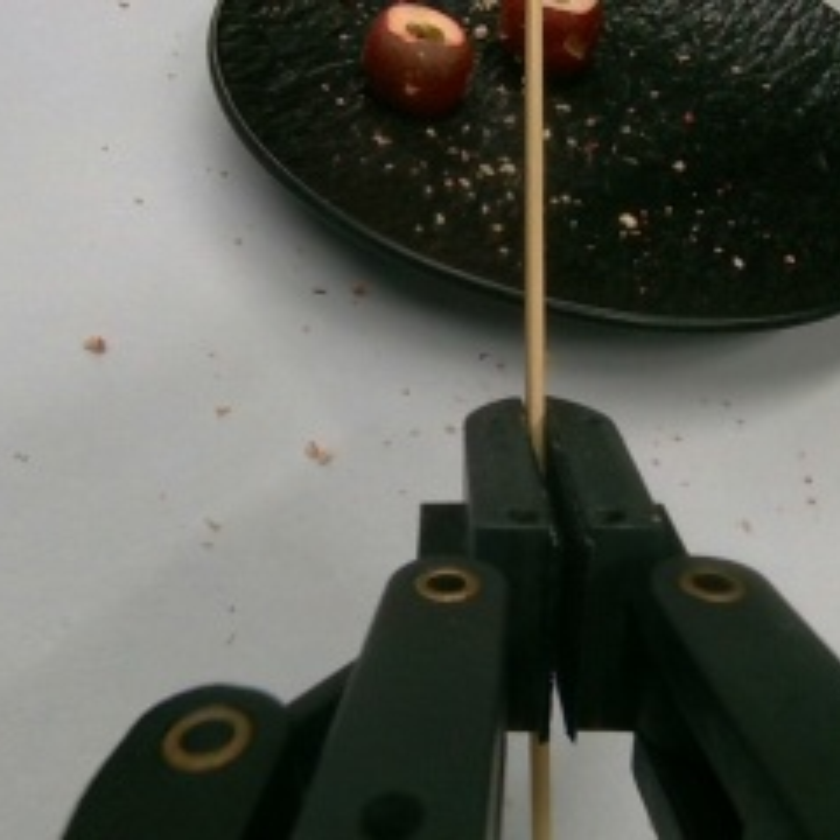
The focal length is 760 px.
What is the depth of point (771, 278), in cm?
17.5
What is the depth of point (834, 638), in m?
0.14
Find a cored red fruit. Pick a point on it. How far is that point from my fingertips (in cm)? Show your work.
Where the fingertips would meet: pixel (517, 471), depth: about 11.4 cm
Cored red fruit: pixel (418, 43), depth: about 19.9 cm
Forward = object depth - fingertip depth = 19.9 - 11.4 = 8.5 cm
Right of the fingertips: about -1.9 cm
Down from the fingertips: about -10.6 cm
Total distance = sqrt(forward^2 + right^2 + down^2) = sqrt(8.5^2 + (-1.9)^2 + (-10.6)^2) = 13.7 cm
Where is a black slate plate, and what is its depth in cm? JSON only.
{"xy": [754, 180], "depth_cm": 21.2}
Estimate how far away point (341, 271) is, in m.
0.18
